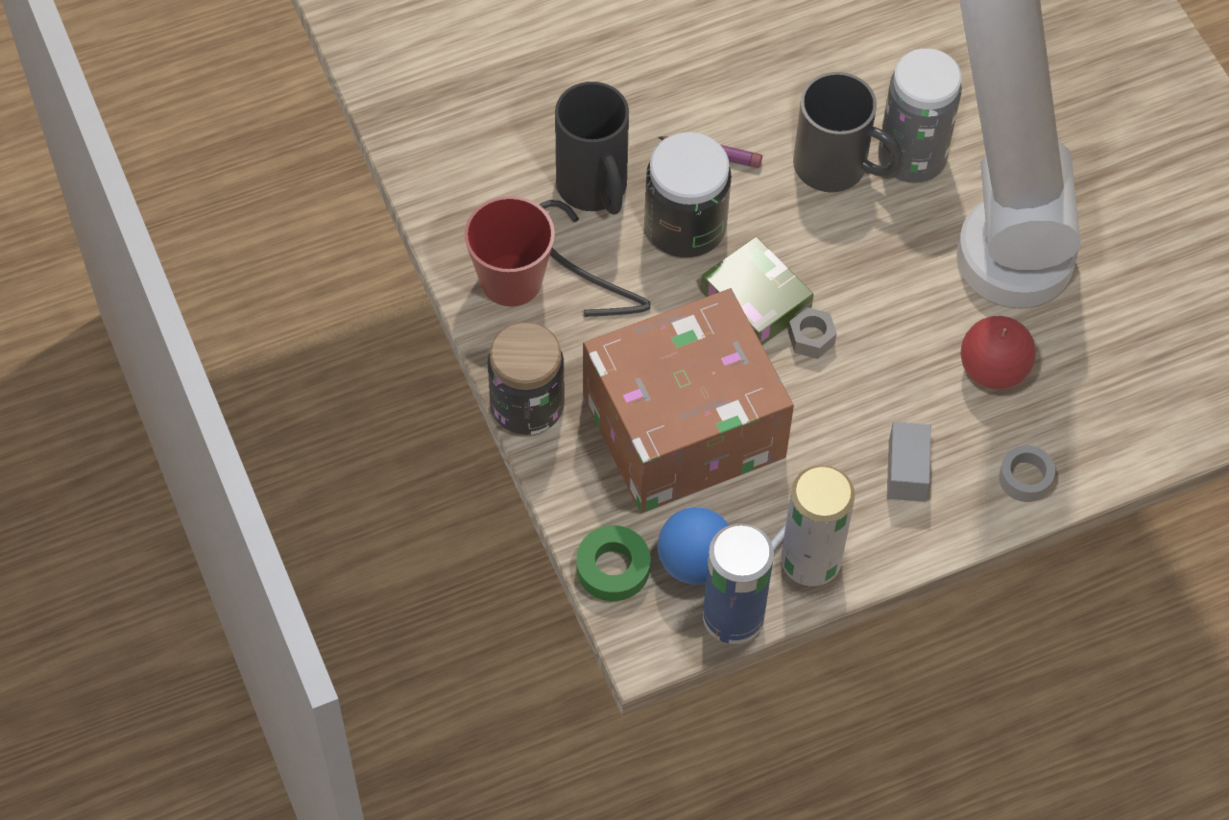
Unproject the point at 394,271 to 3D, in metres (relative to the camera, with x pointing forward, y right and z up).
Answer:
(3.402, -0.290, 0.183)

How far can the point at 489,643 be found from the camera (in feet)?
10.323

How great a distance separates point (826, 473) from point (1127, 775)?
3.573ft

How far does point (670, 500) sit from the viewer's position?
228.3 centimetres

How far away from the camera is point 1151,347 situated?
2369 mm

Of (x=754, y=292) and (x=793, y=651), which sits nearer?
(x=754, y=292)

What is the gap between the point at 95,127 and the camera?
2.159 meters

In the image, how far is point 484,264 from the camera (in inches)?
90.92

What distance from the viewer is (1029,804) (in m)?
3.055

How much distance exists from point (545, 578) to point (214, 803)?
485mm

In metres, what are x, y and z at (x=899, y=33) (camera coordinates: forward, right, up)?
(2.538, 0.279, 0.370)

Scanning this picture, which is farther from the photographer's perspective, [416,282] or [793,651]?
[416,282]

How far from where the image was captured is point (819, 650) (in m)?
3.147

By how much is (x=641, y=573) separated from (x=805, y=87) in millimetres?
490

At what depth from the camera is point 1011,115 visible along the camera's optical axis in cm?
215.7

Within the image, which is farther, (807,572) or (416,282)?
(416,282)

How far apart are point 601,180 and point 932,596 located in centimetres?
99.5

